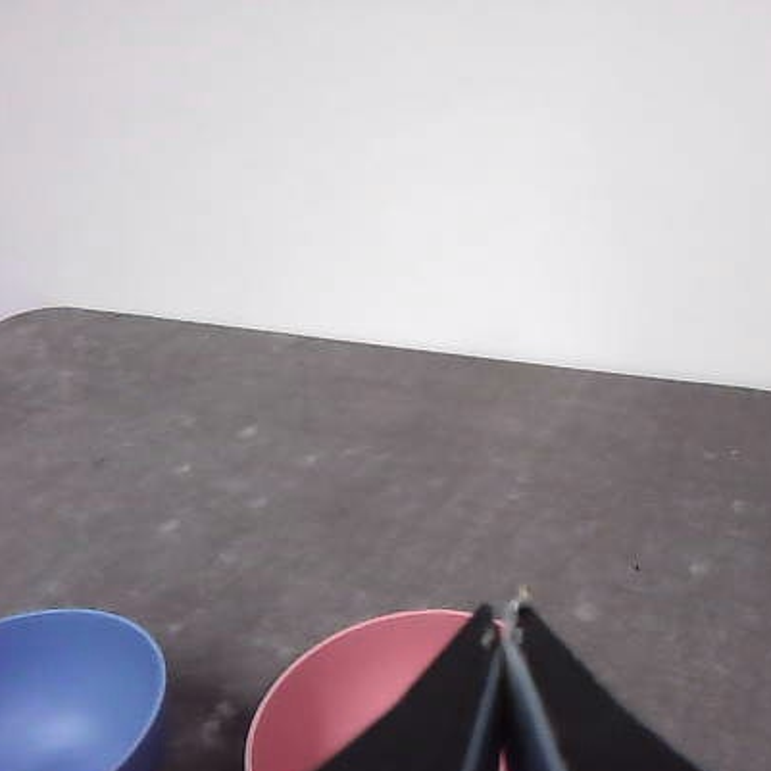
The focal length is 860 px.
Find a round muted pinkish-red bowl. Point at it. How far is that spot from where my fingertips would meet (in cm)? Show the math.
Where the fingertips would meet: pixel (502, 626), depth ≈ 13.4 cm
Round muted pinkish-red bowl: pixel (345, 681), depth ≈ 43.6 cm
Forward = object depth − fingertip depth = 43.6 − 13.4 = 30.2 cm
Right of the fingertips ≈ -8.0 cm
Down from the fingertips ≈ 8.6 cm
Distance = √(forward² + right² + down²) = √(30.2² + (-8.0)² + 8.6²) = 32.4 cm
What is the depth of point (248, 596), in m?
0.568
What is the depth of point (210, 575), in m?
0.588
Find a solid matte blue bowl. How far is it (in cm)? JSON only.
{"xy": [33, 710], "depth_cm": 46.0}
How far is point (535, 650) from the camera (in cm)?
11.2
